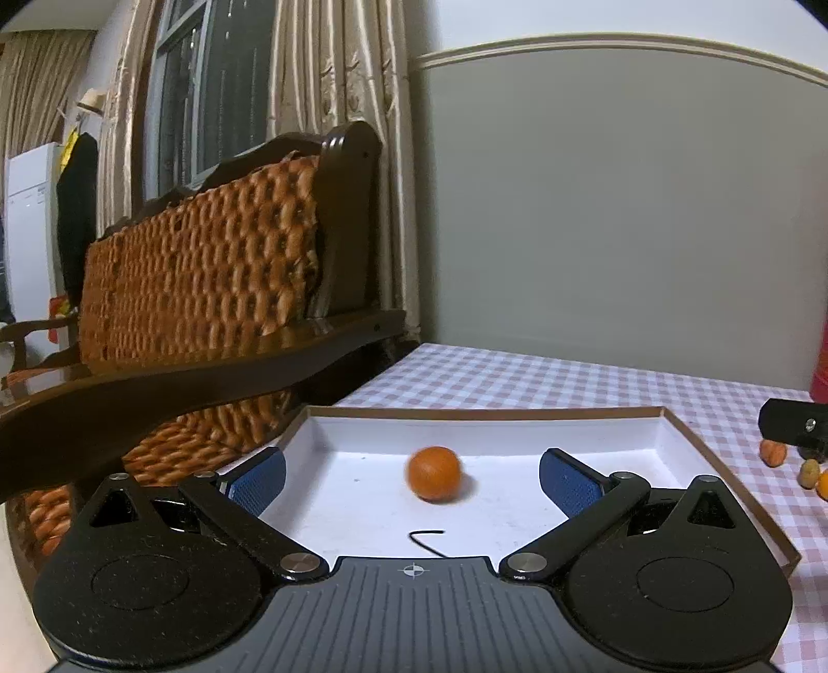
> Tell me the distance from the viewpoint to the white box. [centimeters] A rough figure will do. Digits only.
28
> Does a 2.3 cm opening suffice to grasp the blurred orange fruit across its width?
No.
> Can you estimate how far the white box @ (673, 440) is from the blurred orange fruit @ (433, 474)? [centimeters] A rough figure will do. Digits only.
21
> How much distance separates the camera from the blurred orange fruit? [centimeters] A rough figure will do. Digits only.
26
